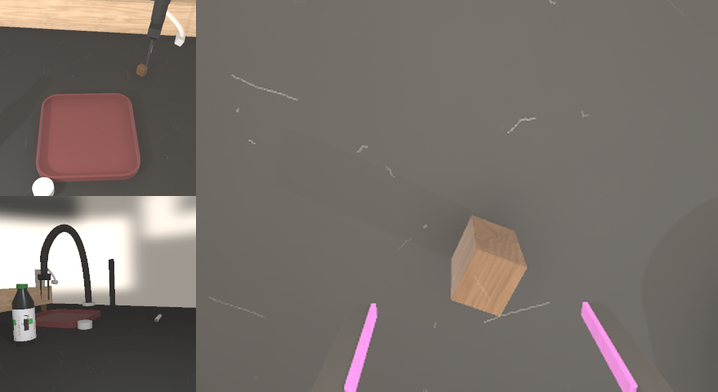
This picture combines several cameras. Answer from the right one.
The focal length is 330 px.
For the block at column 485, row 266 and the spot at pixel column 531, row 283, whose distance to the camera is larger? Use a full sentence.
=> Of the block at column 485, row 266 and the spot at pixel column 531, row 283, the one sitting further away is the spot at pixel column 531, row 283.
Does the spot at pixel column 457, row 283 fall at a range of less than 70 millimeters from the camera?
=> nope
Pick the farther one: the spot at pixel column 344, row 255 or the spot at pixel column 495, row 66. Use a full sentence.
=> Given the spot at pixel column 344, row 255 and the spot at pixel column 495, row 66, the farther one from the lens is the spot at pixel column 344, row 255.
